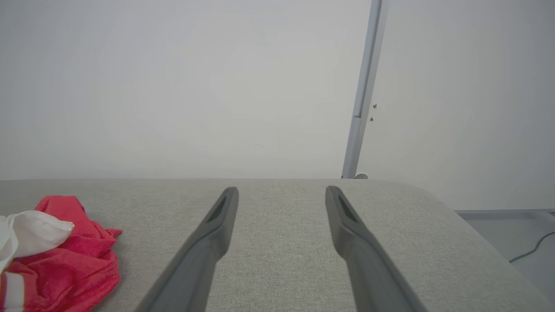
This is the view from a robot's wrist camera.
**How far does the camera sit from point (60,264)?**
18.2 centimeters

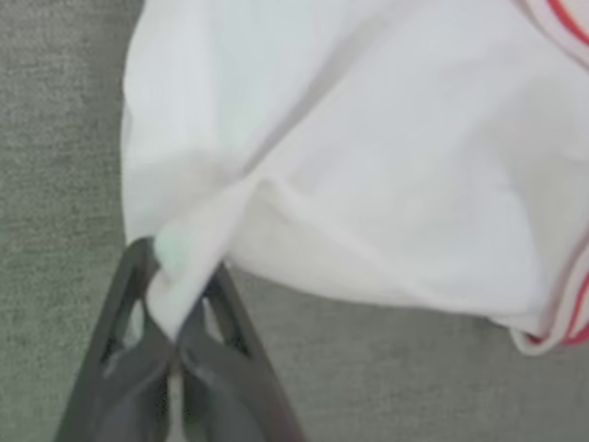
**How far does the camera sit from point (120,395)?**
7.1 centimeters

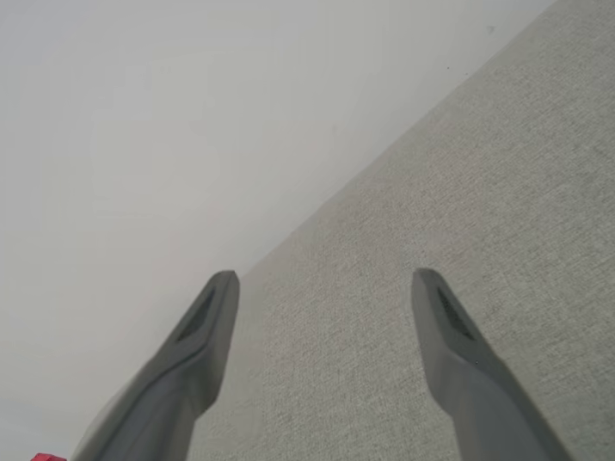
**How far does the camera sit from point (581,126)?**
23.4 centimeters

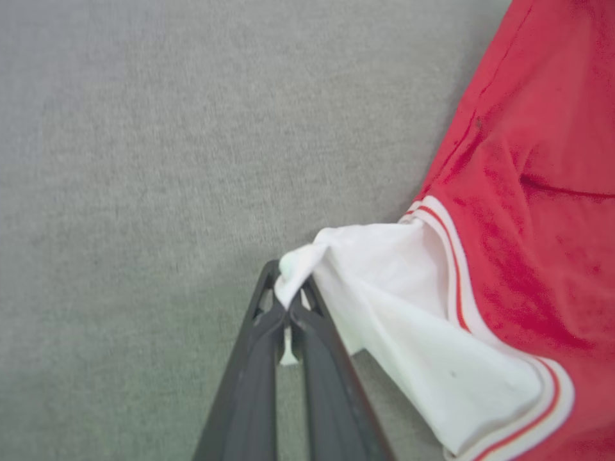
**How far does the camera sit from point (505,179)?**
16.7 centimeters

